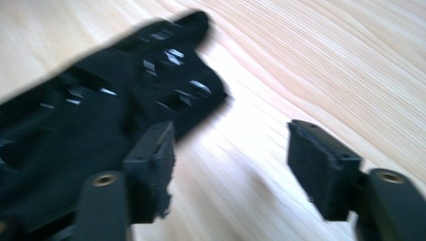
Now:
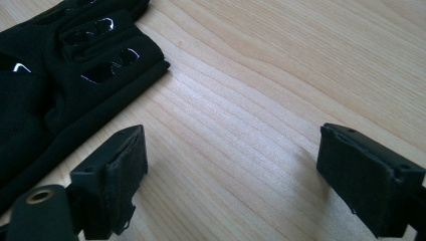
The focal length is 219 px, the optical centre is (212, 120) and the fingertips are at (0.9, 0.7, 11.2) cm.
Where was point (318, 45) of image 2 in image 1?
[359, 91]
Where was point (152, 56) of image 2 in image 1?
[215, 88]
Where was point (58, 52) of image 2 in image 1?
[139, 78]
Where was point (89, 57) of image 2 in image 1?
[164, 85]
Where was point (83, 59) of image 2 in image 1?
[159, 86]
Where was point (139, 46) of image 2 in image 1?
[204, 79]
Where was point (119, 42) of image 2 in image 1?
[188, 73]
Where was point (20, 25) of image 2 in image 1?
[108, 50]
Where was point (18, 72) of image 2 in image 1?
[107, 93]
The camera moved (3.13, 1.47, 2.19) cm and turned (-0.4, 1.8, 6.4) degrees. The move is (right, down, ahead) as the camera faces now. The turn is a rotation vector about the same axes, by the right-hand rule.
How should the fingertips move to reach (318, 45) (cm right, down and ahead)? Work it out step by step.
Same point in image 1: (359, 91)
Lens distortion: small
Without the rotation = (359, 91) rotated by (0.4, -1.8, -6.4) degrees = (345, 75)
Disparity in y = 75 − 45 = 30 px
Pixels from centre = 75 − 120 = -45 px
Depth = (focal length × move down − pixels from centre × move ahead) / disparity = (219 × 1.47 − (-45) × 2.19) / 30 = (321.93 − (-98.55)) / 30 = 420.48 / 30 = 14.0 cm
Right of the camera = (x − centre x) × depth / focal length = (318 − 212) × 14.0 / 219 = 6.8 cm
Down from the camera = (y − centre y) × depth / focal length = (45 − 120) × 14.0 / 219 = -4.8 cm
Offset = (right, down, depth) − fingertips = (6.8, -4.8, 14.0) − (0.9, 0.7, 11.2) = (5.9, -5.5, 2.8) cm
Between the fingers? no
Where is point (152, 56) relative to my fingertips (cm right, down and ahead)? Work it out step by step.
Same point in image 1: (215, 88)
Lens distortion: small
Without the rotation = (215, 88) rotated by (0.4, -1.8, -6.4) degrees = (204, 87)
Disparity in x = 204 − 152 = 52 px
Pixels from centre = 204 − 212 = -8 px
Depth = (focal length × move right − pixels from centre × move ahead) / disparity = (219 × 3.13 − (-8) × 2.19) / 52 = (685.47 − (-17.52)) / 52 = 702.99 / 52 = 13.5 cm
Right of the camera = (x − centre x) × depth / focal length = (152 − 212) × 13.5 / 219 = -3.7 cm
Down from the camera = (y − centre y) × depth / focal length = (56 − 120) × 13.5 / 219 = -3.9 cm
Offset = (right, down, depth) − fingertips = (-3.7, -3.9, 13.5) − (0.9, 0.7, 11.2) = (-4.6, -4.6, 2.3) cm
Between the fingers? no
